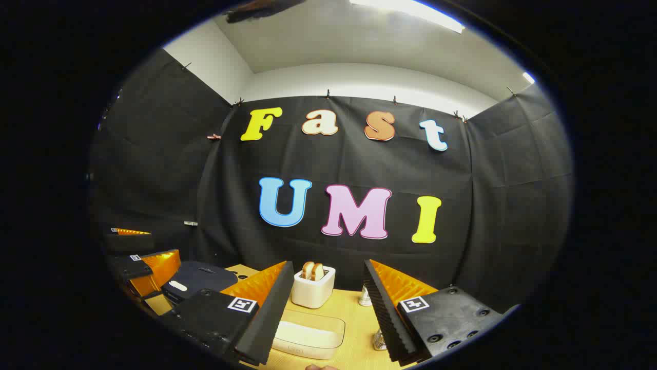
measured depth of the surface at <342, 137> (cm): 99.6
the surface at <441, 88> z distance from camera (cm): 119.1
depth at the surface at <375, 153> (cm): 94.8
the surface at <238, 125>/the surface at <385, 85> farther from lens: surface at <385, 85>
